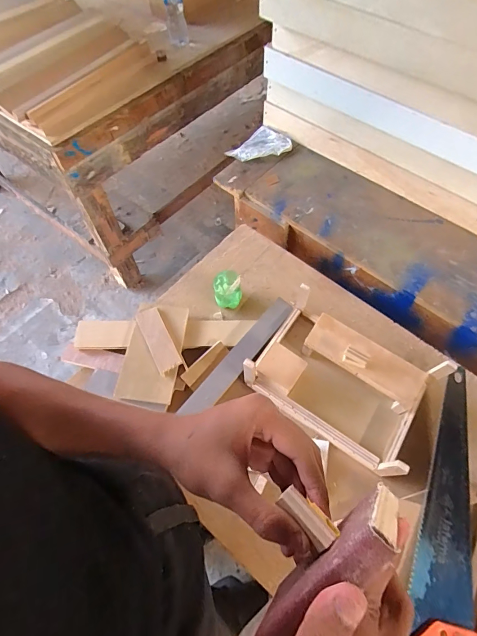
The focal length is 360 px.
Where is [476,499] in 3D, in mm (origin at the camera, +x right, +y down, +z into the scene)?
(398, 301, 591)

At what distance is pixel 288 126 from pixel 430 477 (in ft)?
2.90

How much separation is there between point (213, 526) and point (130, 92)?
120.1cm

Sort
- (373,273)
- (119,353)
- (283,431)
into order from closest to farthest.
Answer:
(283,431) < (119,353) < (373,273)

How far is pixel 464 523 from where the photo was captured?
55.9cm

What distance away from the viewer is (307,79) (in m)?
0.81

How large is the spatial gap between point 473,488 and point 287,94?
3.076 feet

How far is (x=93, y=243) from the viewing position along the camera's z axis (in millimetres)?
1444

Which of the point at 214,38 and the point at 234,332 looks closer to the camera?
the point at 234,332

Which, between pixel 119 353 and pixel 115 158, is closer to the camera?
pixel 119 353

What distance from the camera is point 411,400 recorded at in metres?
0.60

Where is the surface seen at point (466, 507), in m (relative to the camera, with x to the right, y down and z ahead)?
(0.365, 0.301, 0.566)

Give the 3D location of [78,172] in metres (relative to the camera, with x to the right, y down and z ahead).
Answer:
(-0.498, -0.456, 1.132)

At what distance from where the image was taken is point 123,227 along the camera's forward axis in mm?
1491

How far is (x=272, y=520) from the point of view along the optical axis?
0.745 ft

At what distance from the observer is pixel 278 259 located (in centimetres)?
82.0

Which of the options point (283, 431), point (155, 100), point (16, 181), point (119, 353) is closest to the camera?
point (283, 431)

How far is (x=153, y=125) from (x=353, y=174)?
716 mm

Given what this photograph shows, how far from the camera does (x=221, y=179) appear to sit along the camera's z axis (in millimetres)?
930

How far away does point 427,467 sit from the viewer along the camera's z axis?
60.0 cm

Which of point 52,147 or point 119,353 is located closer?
point 119,353

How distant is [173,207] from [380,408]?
1266 millimetres

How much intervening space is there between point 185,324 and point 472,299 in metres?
0.61
